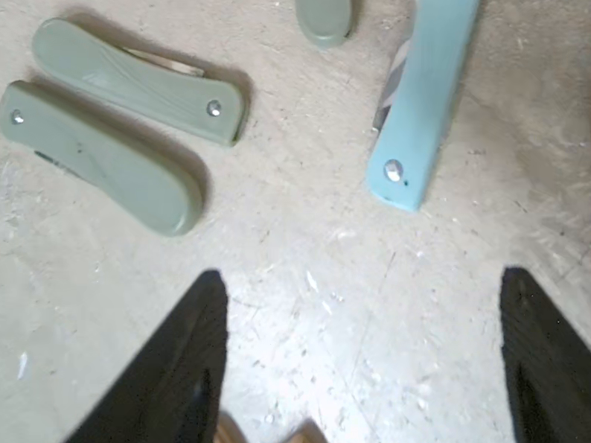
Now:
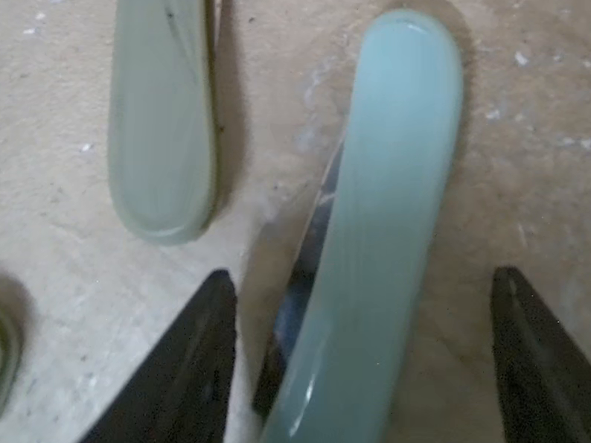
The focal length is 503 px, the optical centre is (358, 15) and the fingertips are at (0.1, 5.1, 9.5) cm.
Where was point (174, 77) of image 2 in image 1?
out of view
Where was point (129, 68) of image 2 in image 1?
out of view
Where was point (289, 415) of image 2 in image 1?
[392, 122]
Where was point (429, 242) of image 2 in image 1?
[467, 40]
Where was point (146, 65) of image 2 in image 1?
out of view
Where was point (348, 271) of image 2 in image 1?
[422, 55]
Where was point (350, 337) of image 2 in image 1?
[424, 82]
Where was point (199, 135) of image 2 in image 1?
out of view
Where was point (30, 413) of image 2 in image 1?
[255, 136]
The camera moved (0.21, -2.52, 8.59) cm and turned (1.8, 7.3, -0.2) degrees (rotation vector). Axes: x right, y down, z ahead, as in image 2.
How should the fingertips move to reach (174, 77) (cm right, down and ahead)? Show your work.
In image 1: out of view, so can't triangulate
Depth ≈ 10.1 cm
Right of the camera = (x - centre x) × depth / focal length = (174 - 358) × 10.1 / 503 = -3.7 cm
Down from the camera = (y - centre y) × depth / focal length = (77 - 15) × 10.1 / 503 = 1.2 cm
From the fingertips = (right, down, depth) - fingertips = (-3.7, 1.2, 10.1) - (0.1, 5.1, 9.5) = (-3.8, -3.9, 0.6) cm
Between the fingers? no
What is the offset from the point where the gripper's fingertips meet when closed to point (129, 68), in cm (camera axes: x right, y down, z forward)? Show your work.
In image 1: out of view, so can't triangulate
Depth ≈ 10.3 cm
Right of the camera = (x - centre x) × depth / focal length = (129 - 358) × 10.3 / 503 = -4.7 cm
Down from the camera = (y - centre y) × depth / focal length = (68 - 15) × 10.3 / 503 = 1.1 cm
From the fingertips = (right, down, depth) - fingertips = (-4.7, 1.1, 10.3) - (0.1, 5.1, 9.5) = (-4.8, -4.0, 0.8) cm
Between the fingers? no
